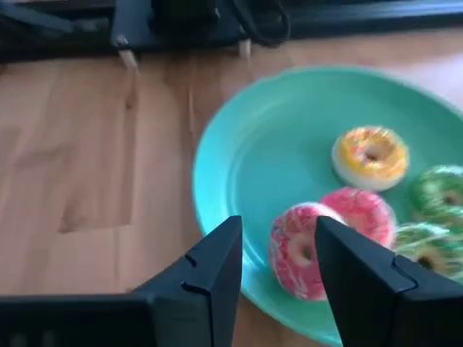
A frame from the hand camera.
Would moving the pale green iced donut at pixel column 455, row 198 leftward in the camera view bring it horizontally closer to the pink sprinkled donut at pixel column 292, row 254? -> yes
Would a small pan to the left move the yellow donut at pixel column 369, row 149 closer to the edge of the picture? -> yes
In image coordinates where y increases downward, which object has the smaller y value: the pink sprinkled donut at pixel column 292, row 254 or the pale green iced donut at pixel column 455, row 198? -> the pale green iced donut
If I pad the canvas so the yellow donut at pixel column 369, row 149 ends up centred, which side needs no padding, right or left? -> left
